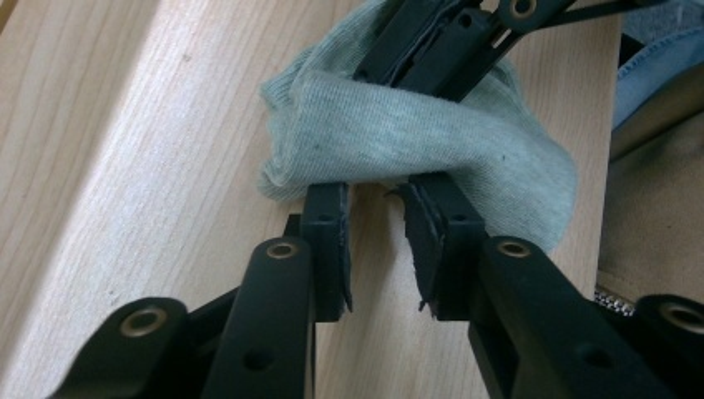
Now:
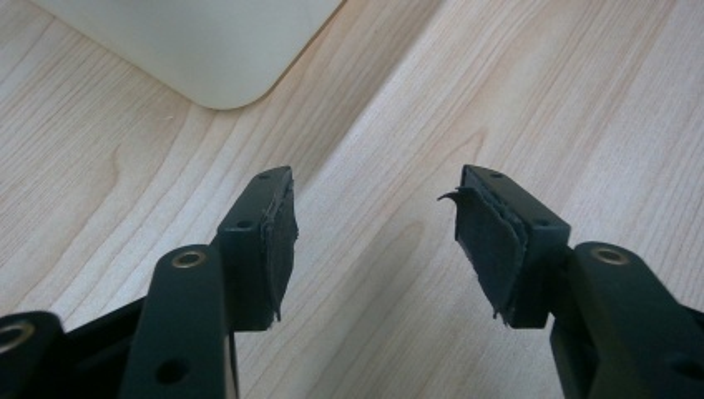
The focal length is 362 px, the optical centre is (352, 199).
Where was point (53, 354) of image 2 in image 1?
on the gripper
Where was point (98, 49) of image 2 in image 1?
out of view
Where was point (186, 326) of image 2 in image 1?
on the gripper
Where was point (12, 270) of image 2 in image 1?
out of view
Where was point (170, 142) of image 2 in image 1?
out of view
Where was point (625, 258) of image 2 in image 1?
on the gripper
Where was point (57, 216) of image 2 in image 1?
out of view
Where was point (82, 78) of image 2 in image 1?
out of view
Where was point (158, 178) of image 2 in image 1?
out of view
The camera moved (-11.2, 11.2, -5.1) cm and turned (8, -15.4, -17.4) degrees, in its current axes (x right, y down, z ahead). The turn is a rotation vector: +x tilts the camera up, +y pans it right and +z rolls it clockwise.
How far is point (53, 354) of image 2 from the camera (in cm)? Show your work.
Match in image 1: it moves with the camera, so can't triangulate
Depth ≈ 5.7 cm
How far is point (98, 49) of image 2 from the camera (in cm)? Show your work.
Match in image 1: out of view, so can't triangulate
Depth ≈ 18.5 cm
